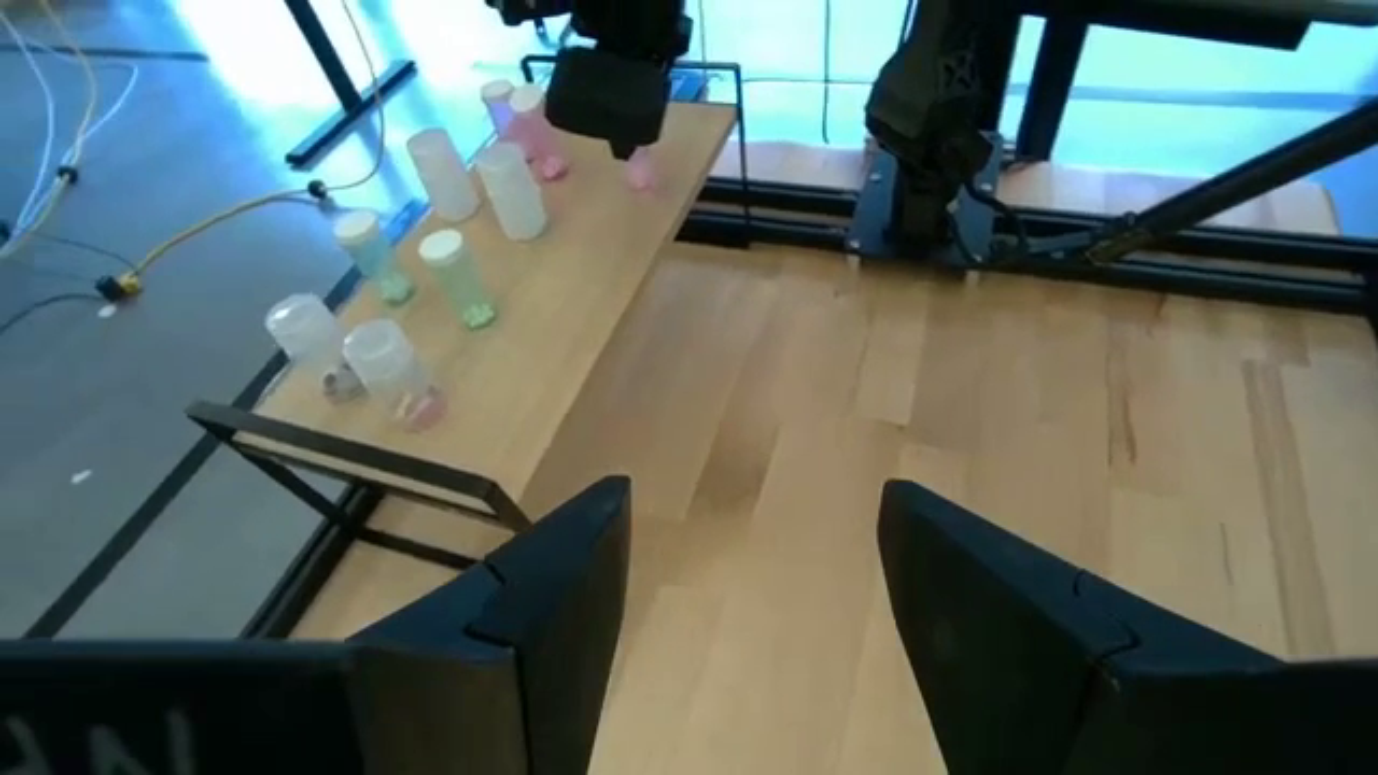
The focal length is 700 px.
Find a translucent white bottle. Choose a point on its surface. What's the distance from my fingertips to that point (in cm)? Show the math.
Where the fingertips would meet: pixel (759, 516), depth: about 11.0 cm
Translucent white bottle: pixel (380, 354), depth: about 36.5 cm
Forward = object depth - fingertip depth = 36.5 - 11.0 = 25.5 cm
Right of the fingertips: about -17.6 cm
Down from the fingertips: about -4.0 cm
Total distance = sqrt(forward^2 + right^2 + down^2) = sqrt(25.5^2 + (-17.6)^2 + (-4.0)^2) = 31.2 cm
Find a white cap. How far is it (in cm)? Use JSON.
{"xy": [356, 224], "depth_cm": 43.4}
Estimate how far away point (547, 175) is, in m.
0.548
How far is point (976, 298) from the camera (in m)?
0.609
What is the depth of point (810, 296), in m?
0.637
